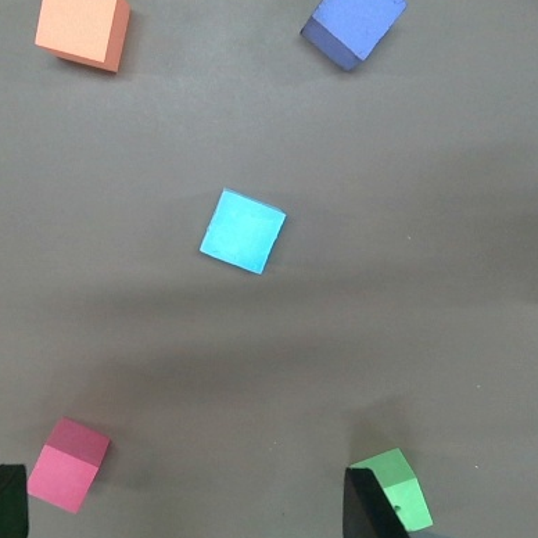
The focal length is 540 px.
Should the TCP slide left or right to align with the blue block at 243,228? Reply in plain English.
For the blue block at 243,228, it's right.
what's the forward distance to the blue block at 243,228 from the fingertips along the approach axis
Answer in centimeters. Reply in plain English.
Looks like 33.0 cm.
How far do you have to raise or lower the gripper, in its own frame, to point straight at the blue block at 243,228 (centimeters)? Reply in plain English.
Move 7.7 cm up.
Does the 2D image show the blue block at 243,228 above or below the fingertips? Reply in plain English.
The blue block at 243,228 appears above the fingertips in the 2D image.
